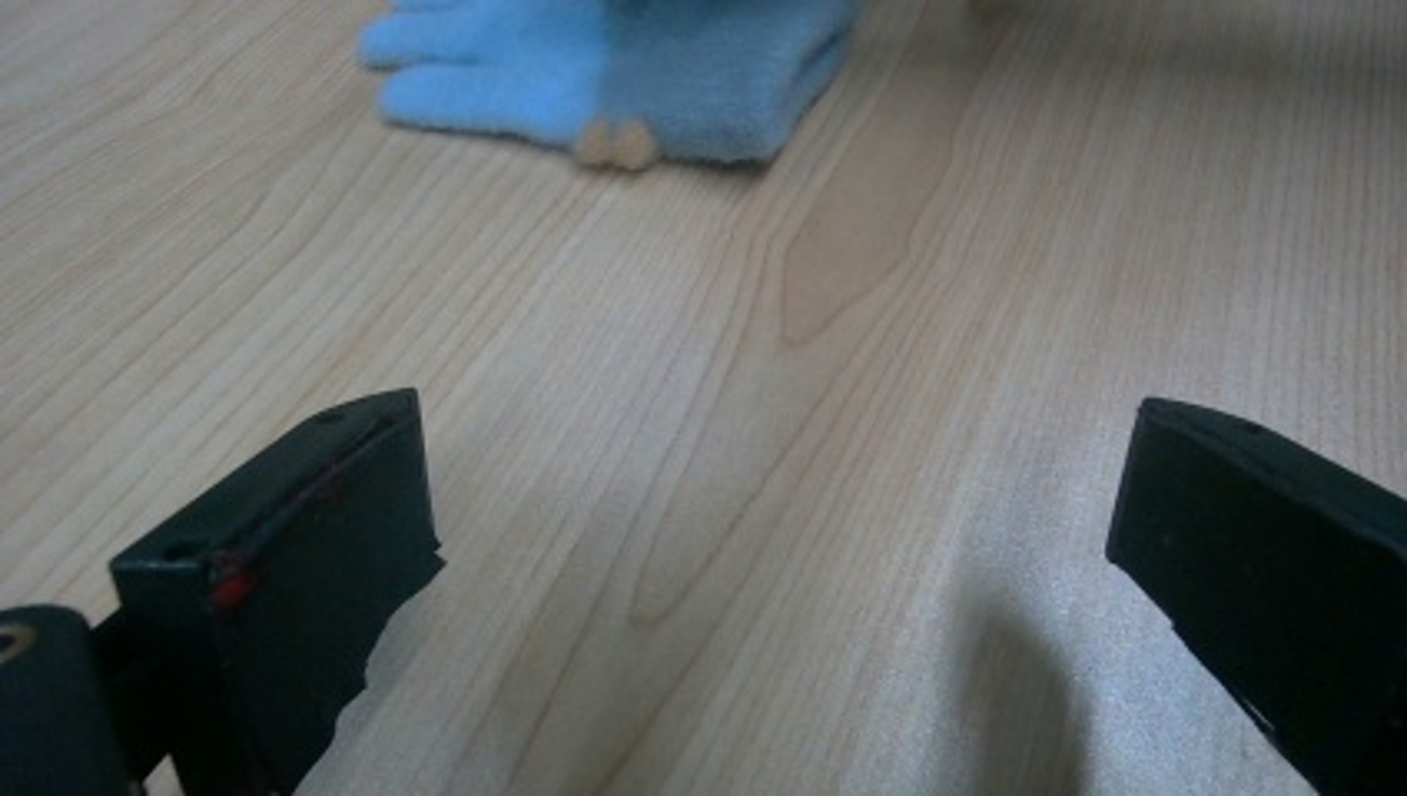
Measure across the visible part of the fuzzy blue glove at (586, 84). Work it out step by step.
Physical span ≈ 10.9 cm
Edges: (386, 84), (824, 84)
Apparent span = 824 − 386 = 438 px
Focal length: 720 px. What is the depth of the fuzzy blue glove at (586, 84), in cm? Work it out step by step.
Distance from the camera = focal length × physical span / apparent span = 720 × 10.9 / 438 = 17.9 cm
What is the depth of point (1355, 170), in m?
0.155
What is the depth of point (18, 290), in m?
0.157
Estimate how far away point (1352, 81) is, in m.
0.170
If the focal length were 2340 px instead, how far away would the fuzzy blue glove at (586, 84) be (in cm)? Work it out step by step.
Distance from the camera = focal length × physical span / apparent span = 2340 × 10.9 / 438 = 58.2 cm
